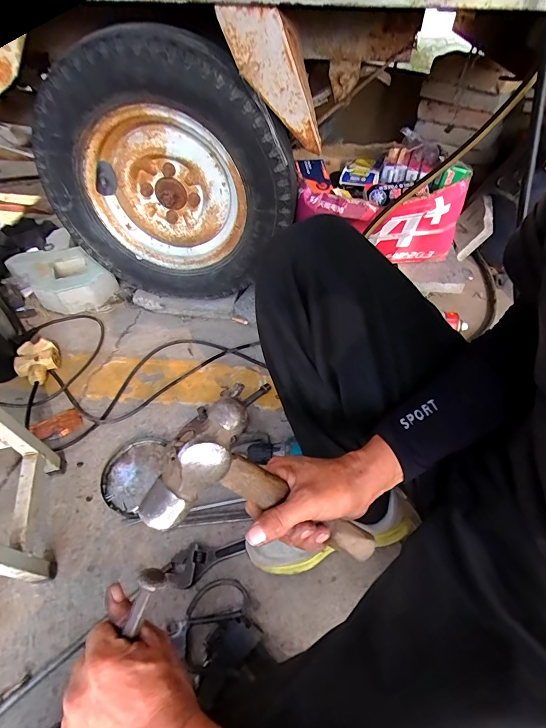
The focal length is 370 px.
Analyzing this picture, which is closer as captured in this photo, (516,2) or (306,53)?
(516,2)

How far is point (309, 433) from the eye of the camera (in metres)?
0.498

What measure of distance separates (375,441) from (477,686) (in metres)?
0.204

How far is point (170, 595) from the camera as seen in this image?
58.0 centimetres

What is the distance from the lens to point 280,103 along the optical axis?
0.630 metres

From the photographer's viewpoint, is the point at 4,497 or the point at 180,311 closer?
the point at 4,497

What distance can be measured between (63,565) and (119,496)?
5.05 inches

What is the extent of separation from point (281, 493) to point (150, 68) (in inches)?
27.56

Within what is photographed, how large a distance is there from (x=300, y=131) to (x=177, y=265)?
406mm

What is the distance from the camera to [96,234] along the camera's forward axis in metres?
0.812

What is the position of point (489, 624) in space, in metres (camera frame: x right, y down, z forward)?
(0.191, 0.230, 0.328)

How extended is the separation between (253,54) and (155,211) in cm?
36.0

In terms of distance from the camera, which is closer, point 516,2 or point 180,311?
point 516,2

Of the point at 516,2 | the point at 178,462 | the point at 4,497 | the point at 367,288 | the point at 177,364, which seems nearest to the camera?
the point at 178,462

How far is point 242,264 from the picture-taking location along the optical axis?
863mm

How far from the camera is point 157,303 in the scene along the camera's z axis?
962 millimetres

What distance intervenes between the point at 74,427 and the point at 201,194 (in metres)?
0.549

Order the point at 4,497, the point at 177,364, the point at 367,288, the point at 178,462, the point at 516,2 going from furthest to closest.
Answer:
the point at 177,364 → the point at 4,497 → the point at 516,2 → the point at 367,288 → the point at 178,462

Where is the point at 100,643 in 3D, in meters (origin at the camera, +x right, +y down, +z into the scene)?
(-0.135, 0.218, 0.290)

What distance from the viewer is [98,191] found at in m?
0.759

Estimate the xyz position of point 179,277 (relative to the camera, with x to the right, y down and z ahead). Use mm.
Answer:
(-227, -210, 895)

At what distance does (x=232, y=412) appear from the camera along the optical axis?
0.283 m

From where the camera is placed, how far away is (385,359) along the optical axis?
38.2cm
